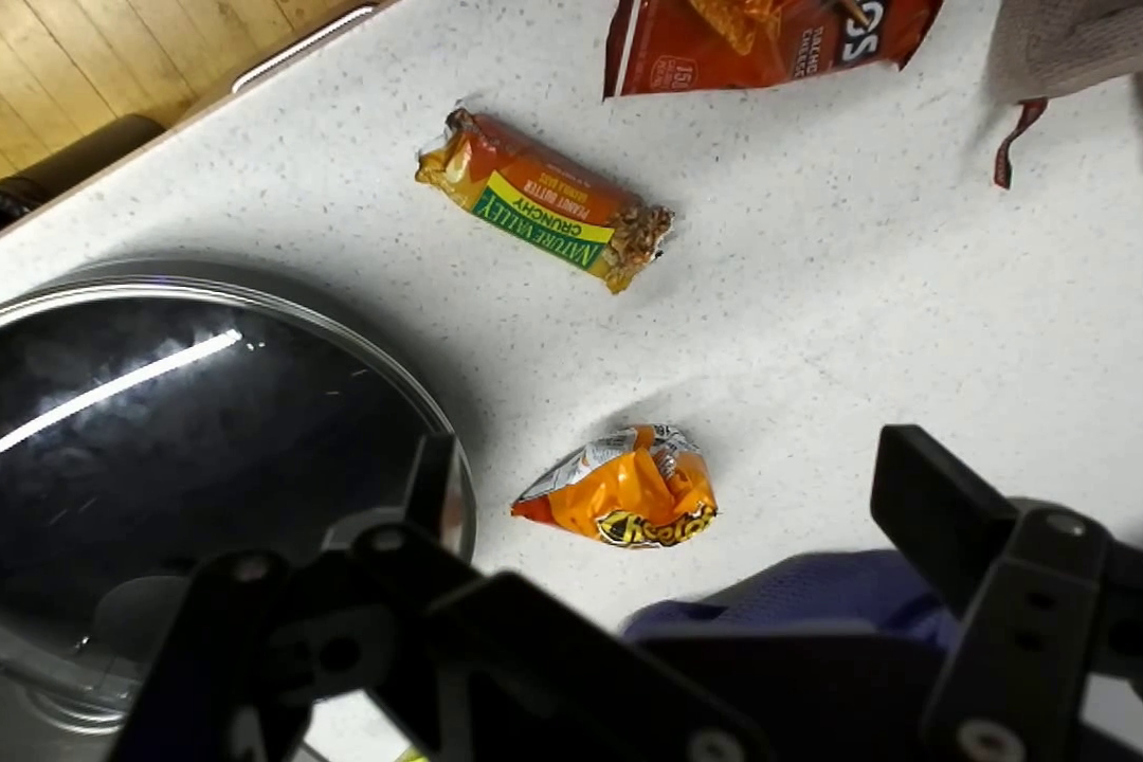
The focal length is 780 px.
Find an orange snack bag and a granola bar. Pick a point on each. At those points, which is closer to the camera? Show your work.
Orange snack bag: at (648, 491), depth: about 42.2 cm
Granola bar: at (542, 201), depth: about 34.9 cm
Depths: 34.9 < 42.2
Closer: granola bar
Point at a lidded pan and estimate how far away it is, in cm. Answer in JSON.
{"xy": [157, 456], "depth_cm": 40.4}
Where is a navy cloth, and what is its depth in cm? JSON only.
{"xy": [822, 586], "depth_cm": 53.4}
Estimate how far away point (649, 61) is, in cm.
32.5
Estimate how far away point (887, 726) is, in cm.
8.3
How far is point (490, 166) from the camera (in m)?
0.340
